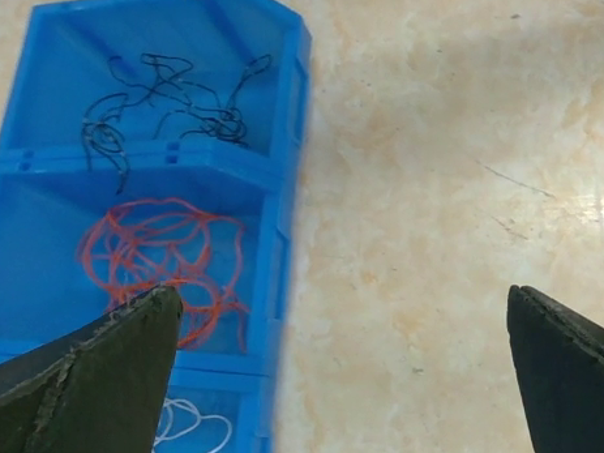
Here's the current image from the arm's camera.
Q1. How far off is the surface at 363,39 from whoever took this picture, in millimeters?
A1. 530

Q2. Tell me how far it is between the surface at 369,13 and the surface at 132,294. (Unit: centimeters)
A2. 34.4

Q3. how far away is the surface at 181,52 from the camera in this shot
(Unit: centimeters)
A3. 54.9

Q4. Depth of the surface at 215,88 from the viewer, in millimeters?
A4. 567

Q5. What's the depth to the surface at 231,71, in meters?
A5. 0.561

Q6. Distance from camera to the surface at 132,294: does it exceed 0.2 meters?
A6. yes

